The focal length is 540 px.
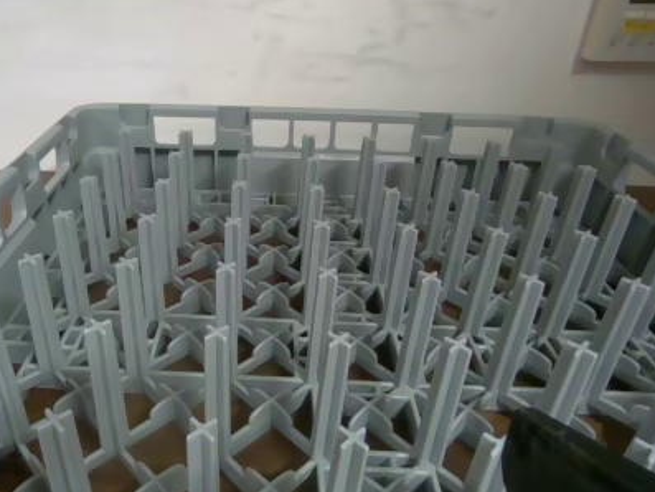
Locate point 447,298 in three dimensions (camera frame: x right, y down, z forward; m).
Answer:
(0.088, 0.039, 0.422)

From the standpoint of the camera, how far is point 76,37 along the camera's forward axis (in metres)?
0.521

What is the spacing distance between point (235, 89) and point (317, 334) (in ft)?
1.175

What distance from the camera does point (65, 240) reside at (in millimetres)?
324

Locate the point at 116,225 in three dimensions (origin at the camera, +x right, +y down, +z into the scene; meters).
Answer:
(-0.188, -0.018, 0.454)

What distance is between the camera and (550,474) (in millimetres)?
87

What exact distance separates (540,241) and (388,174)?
0.554 ft

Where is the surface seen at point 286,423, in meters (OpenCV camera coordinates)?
(-0.023, 0.097, 0.294)

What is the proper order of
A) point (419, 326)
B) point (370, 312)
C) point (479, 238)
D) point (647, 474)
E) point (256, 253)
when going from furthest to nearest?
point (479, 238), point (256, 253), point (370, 312), point (419, 326), point (647, 474)

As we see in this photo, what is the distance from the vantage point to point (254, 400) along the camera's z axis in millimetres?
307

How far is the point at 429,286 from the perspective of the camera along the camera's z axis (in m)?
0.292

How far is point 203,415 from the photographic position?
306 mm

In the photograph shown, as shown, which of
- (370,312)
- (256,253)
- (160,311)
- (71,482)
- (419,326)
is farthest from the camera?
(256,253)

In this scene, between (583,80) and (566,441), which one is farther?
(583,80)

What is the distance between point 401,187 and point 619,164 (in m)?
0.181

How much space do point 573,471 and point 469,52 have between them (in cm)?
57.0

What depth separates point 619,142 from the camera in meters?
0.498

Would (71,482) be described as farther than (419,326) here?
No

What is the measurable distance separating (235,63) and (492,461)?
1.572 ft

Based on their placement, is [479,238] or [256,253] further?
[479,238]

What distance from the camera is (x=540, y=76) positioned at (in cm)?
61.2

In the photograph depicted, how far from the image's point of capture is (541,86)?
0.618 metres
